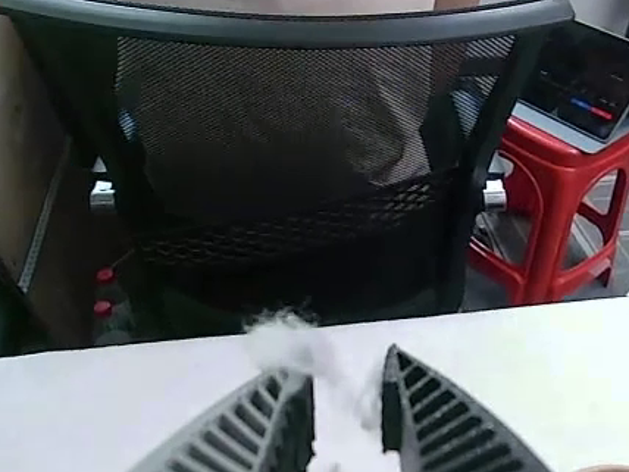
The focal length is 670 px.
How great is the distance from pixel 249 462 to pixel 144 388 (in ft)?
1.23

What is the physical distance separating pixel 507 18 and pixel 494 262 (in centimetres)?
90.9

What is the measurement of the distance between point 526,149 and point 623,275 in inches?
20.87

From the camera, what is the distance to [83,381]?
451 mm

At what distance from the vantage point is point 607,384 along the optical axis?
45.6 centimetres

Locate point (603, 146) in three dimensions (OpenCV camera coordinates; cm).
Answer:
(53.0, -16.4, 121.1)

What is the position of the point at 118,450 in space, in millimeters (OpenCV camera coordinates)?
(-121, 133, 421)

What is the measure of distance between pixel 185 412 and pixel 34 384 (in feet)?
0.33

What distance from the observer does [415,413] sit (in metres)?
0.11

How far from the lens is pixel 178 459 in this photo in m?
0.09

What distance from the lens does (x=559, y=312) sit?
49.3 cm

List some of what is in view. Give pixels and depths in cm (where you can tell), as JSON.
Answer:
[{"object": "black mesh chair", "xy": [281, 149]}, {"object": "red stool", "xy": [551, 199], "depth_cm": 122.8}]

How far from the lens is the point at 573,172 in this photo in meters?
1.18

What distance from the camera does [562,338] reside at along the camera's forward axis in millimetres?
478

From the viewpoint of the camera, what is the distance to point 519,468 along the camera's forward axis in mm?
91
